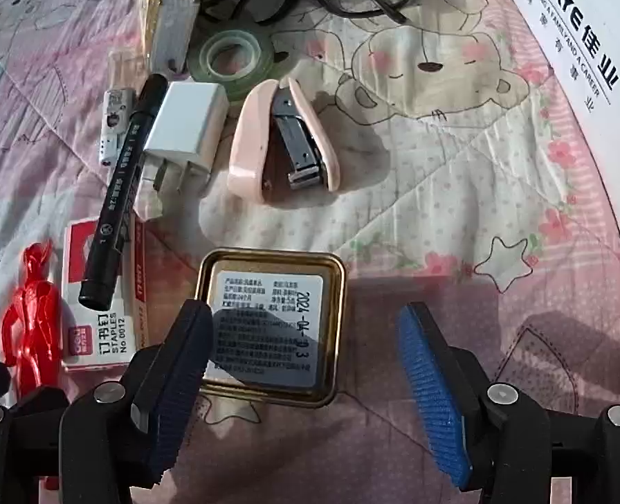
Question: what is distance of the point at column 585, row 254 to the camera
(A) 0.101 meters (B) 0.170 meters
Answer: (B)

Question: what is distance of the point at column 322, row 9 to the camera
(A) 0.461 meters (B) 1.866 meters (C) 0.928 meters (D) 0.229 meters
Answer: (D)

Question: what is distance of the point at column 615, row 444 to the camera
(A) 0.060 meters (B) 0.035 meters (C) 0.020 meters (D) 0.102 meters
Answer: (A)

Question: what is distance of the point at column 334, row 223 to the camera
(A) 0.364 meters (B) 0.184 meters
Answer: (B)

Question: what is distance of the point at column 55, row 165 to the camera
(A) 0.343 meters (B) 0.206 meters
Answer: (B)

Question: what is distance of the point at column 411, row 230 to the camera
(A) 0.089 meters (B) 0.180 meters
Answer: (B)

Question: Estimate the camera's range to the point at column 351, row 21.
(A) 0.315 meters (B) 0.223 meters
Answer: (B)

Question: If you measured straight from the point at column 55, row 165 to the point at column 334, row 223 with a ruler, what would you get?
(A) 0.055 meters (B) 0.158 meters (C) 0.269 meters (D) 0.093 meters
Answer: (B)

